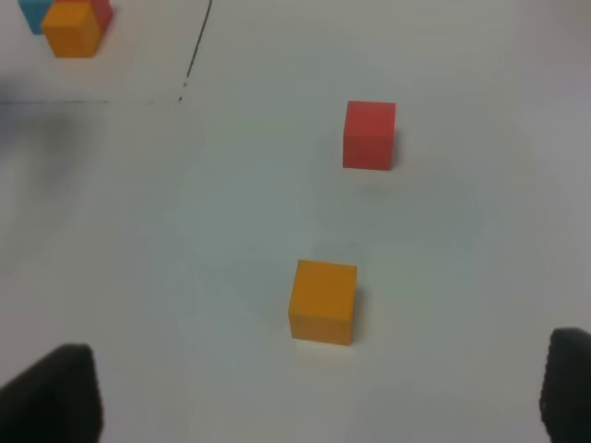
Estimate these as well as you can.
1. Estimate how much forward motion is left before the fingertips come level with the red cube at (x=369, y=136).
roughly 33.6 centimetres
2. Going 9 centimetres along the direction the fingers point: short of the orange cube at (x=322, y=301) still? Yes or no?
yes
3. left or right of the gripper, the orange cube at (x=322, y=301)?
right
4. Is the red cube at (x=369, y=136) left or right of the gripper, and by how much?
right: 6.5 centimetres
